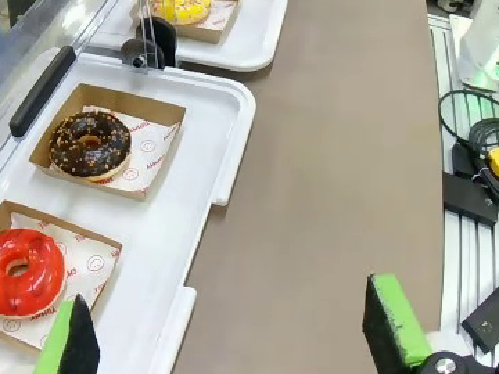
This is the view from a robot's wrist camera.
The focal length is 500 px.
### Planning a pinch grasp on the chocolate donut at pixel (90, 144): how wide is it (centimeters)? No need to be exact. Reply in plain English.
I'd put it at 9 centimetres.

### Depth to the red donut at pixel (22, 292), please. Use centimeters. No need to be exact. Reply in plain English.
It's roughly 43 centimetres from the lens.

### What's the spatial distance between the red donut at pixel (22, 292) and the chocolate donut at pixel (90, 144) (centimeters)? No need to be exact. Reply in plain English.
It comes to 18 centimetres.

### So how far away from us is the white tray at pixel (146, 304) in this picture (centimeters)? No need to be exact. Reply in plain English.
I'd say 46 centimetres.

